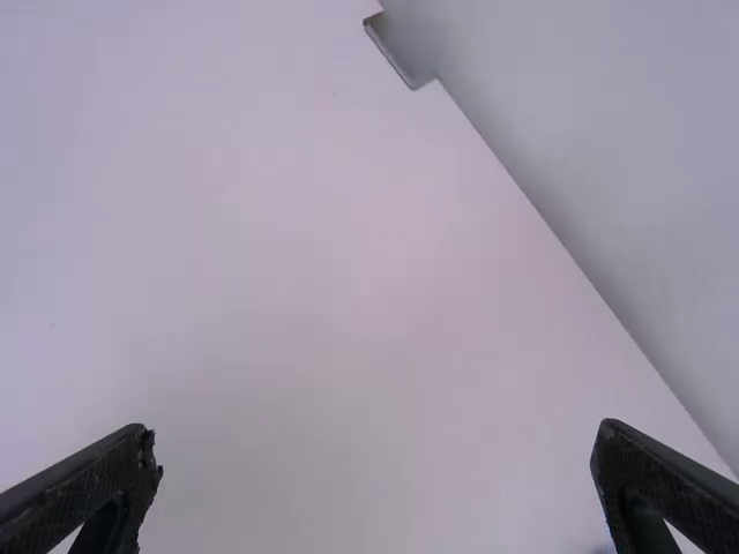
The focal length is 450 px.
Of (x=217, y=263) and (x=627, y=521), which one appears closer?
(x=627, y=521)

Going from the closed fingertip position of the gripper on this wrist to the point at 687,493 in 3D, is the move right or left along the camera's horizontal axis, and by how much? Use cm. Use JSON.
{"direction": "right", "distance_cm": 4.6}

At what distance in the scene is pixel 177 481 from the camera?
0.214m

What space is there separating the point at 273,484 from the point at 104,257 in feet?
0.469

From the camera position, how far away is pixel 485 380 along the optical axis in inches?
12.03

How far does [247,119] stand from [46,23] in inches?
4.40

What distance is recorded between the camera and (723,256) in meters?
0.320

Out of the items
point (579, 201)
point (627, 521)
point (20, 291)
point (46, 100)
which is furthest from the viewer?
point (579, 201)

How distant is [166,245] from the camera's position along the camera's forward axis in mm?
239

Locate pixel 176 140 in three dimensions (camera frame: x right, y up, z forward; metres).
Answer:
(-0.111, 0.081, 0.256)

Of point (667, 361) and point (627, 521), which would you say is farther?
point (667, 361)

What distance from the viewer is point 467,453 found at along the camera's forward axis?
0.937 feet

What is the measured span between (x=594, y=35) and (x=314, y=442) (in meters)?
0.310

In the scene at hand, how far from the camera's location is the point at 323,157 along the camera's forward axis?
0.968 ft

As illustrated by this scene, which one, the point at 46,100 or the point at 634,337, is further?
the point at 634,337

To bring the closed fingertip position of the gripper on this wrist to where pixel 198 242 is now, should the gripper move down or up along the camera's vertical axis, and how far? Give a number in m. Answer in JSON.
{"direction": "up", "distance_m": 0.056}

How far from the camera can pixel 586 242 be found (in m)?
0.387

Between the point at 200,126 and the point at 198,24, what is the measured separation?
0.072 m

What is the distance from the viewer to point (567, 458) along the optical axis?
31.9 centimetres

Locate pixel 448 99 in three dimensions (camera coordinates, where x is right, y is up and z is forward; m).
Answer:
(0.062, 0.146, 0.361)

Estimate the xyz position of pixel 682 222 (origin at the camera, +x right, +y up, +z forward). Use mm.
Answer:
(226, 44, 325)

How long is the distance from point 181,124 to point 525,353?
272mm

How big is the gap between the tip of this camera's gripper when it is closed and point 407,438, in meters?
0.186

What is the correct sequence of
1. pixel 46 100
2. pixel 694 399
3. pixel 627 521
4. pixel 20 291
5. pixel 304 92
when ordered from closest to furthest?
pixel 627 521 → pixel 20 291 → pixel 46 100 → pixel 304 92 → pixel 694 399

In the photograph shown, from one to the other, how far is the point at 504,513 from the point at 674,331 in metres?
0.222

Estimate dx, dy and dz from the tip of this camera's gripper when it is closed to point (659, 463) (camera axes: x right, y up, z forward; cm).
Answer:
(4.6, 0.5, -2.2)

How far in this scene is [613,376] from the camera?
36.0 centimetres
